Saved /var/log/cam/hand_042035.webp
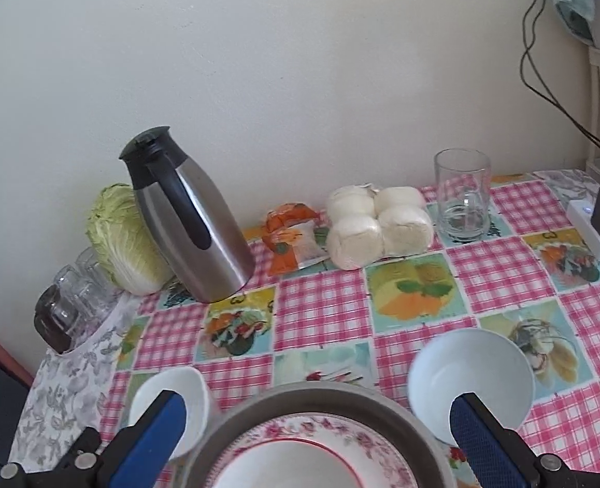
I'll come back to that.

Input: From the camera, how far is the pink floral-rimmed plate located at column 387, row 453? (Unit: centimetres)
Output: Approx. 19.7 centimeters
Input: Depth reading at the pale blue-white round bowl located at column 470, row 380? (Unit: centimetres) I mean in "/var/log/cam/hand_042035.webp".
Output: Approx. 24.3 centimeters
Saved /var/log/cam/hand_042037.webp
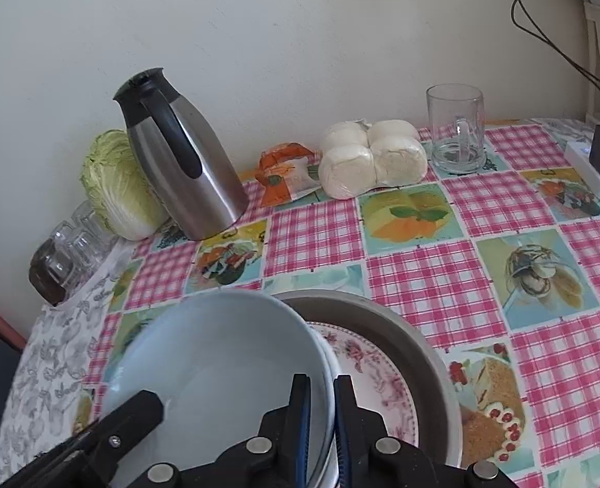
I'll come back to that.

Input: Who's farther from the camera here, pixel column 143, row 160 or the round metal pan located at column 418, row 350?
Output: Pixel column 143, row 160
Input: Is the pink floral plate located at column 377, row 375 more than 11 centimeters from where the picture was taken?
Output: Yes
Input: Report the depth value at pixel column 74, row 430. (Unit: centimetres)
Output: Approx. 30.2 centimeters
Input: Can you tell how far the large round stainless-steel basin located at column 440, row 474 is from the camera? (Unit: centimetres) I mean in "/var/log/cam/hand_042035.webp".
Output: Approx. 16.7 centimeters
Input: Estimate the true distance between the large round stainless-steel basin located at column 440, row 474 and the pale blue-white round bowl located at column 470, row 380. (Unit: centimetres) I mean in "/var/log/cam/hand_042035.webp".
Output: Approx. 10.4 centimeters
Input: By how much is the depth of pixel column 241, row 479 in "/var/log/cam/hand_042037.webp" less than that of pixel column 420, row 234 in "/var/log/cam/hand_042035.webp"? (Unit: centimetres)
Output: 34.5 centimeters
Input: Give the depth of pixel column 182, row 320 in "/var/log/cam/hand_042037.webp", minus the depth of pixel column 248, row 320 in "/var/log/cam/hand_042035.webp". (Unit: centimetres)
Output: -27.9 centimeters
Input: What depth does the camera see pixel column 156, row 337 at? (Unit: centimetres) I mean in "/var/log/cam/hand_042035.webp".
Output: Approx. 46.6 centimeters
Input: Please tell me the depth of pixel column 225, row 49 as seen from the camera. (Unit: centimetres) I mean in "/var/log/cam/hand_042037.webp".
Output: Approx. 48.3 centimeters
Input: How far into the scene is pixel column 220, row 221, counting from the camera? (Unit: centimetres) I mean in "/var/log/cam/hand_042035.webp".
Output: Approx. 45.4 centimeters
